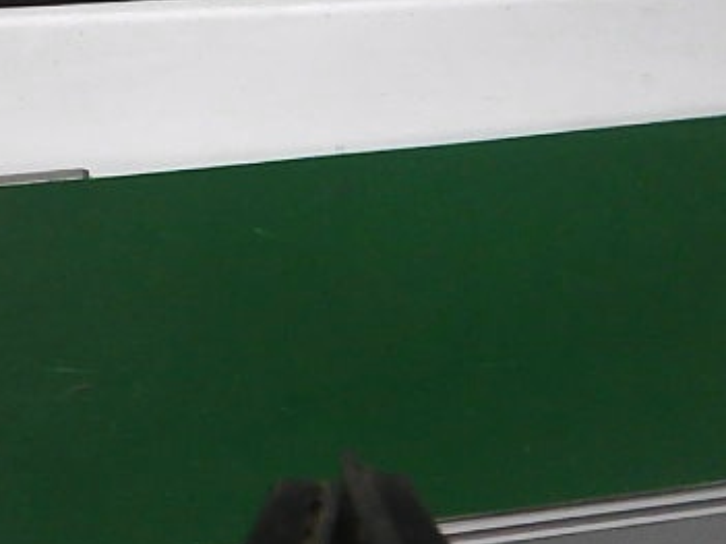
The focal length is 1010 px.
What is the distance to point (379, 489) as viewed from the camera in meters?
0.107

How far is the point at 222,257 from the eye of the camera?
0.352 metres

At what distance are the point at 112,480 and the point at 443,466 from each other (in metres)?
0.100

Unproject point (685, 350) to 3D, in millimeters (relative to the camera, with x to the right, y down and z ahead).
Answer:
(106, 26, 339)

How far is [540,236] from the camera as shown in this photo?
0.365 metres

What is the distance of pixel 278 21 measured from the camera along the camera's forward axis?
53.4 centimetres

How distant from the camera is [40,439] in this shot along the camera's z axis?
0.305 m

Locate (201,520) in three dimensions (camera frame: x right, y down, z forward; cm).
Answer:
(-4.7, 7.3, 29.3)

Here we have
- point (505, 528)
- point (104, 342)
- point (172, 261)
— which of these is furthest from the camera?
point (172, 261)

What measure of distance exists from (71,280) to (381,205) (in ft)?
0.369

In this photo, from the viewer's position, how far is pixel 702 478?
311mm

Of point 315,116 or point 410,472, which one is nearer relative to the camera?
point 410,472

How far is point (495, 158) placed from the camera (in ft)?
1.268

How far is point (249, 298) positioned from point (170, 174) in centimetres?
6.3

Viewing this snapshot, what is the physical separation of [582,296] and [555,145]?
0.230ft

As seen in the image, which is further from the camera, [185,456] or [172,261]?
[172,261]

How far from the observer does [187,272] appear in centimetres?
34.8

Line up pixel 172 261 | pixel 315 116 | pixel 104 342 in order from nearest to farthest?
pixel 104 342, pixel 172 261, pixel 315 116

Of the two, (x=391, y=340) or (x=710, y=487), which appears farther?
(x=391, y=340)

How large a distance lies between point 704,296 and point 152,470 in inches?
7.65

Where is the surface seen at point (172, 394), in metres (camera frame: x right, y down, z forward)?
(-0.060, 0.039, 0.318)

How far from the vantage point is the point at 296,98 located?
0.501 m

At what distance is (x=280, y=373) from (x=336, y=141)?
0.186 meters
